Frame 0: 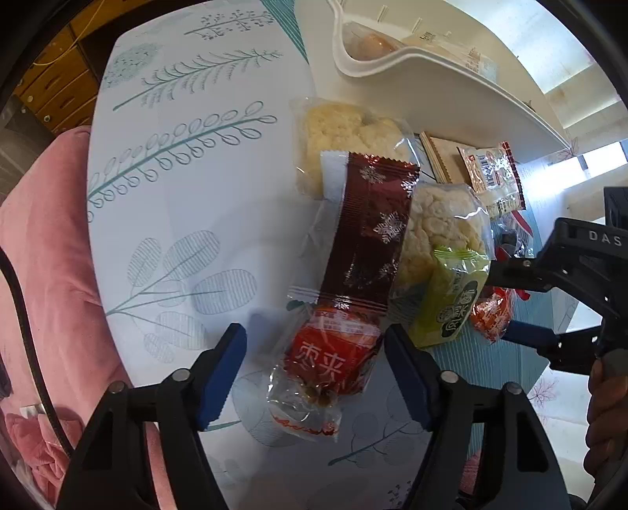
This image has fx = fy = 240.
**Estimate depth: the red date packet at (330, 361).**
10.7 cm

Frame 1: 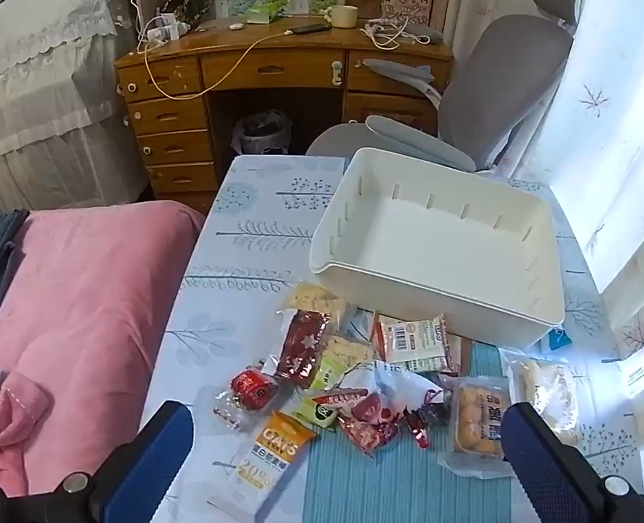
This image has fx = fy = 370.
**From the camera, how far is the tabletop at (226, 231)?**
60.0 cm

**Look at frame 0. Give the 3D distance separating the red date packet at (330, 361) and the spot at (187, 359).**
8.4 cm

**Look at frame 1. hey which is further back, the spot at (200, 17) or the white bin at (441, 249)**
The spot at (200, 17)

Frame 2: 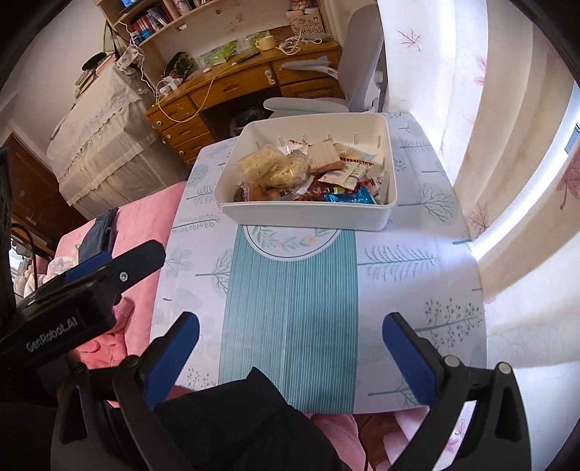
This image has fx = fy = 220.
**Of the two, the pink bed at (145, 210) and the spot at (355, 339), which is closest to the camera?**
The spot at (355, 339)

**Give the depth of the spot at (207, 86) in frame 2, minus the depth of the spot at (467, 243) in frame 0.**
77.5 cm

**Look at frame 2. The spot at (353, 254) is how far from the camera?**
36.7 cm

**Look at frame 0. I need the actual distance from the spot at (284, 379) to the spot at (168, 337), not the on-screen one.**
7.3 cm

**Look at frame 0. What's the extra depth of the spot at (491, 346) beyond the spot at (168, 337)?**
4.0 cm

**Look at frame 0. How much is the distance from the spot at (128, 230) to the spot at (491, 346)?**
29.3 cm

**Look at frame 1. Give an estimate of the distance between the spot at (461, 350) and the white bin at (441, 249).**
19.2 cm

